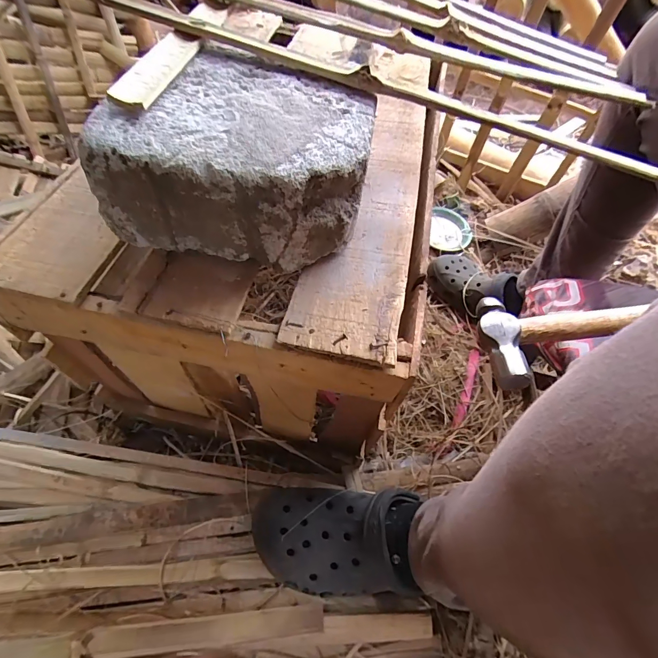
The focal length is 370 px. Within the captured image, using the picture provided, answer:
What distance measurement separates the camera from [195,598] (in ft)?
1.454

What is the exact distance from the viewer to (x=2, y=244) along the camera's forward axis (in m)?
0.307

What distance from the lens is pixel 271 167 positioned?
0.242 meters

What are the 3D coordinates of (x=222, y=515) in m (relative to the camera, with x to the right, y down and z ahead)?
(-0.137, 0.240, 0.474)

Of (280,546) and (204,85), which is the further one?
(280,546)

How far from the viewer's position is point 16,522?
1.424ft

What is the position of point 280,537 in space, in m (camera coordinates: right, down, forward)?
(-0.054, 0.230, 0.406)

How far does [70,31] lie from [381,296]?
0.890m

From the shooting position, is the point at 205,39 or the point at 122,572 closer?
the point at 205,39

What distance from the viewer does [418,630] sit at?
0.416 metres

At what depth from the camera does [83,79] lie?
0.760 m

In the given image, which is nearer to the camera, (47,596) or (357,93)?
(357,93)

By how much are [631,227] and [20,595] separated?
0.894 metres

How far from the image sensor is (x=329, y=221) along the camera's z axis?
0.278 meters

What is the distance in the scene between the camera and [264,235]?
0.900ft

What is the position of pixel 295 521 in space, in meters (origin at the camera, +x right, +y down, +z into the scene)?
(-0.038, 0.217, 0.416)

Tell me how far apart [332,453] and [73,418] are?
1.231 feet

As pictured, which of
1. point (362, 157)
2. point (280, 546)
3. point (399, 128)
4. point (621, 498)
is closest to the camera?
point (621, 498)

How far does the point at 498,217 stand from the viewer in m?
0.795

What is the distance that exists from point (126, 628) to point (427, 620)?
32.4 cm

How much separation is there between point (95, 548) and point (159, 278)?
0.363 m

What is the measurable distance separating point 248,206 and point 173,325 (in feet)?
0.353

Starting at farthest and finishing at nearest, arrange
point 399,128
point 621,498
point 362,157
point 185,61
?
point 399,128
point 185,61
point 362,157
point 621,498
